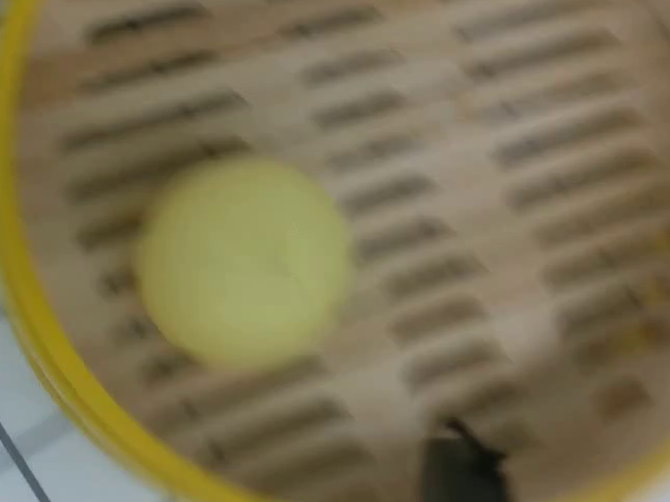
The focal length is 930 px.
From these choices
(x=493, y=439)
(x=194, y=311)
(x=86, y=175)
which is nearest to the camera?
(x=194, y=311)

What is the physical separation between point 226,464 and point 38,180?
0.086 metres

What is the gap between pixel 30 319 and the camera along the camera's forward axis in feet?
0.633

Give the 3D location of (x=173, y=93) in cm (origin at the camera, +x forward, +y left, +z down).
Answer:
(24.7, 4.3, -4.2)

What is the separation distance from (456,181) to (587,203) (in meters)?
0.041

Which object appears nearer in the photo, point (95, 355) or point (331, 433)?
point (95, 355)

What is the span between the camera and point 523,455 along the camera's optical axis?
0.260 metres

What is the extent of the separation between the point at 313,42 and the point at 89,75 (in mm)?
63

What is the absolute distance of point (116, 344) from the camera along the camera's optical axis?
0.228 m

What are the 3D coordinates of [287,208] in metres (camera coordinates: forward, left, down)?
(0.218, 0.011, -0.010)

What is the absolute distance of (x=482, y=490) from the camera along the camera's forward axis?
103 millimetres

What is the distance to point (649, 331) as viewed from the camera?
282 millimetres

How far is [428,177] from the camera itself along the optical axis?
26.8 cm

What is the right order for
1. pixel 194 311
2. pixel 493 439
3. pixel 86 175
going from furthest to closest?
1. pixel 493 439
2. pixel 86 175
3. pixel 194 311

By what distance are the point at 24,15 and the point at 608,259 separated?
176 millimetres

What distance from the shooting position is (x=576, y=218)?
282mm

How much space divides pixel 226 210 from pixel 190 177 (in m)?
0.016

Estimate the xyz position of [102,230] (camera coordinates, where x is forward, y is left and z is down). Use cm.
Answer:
(23.3, 5.9, -0.5)

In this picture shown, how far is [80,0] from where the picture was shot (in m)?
0.239

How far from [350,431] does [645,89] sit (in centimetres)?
13.8

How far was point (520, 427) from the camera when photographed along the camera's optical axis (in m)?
0.263

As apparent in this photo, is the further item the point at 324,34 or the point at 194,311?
the point at 324,34

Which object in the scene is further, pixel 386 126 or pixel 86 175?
pixel 386 126
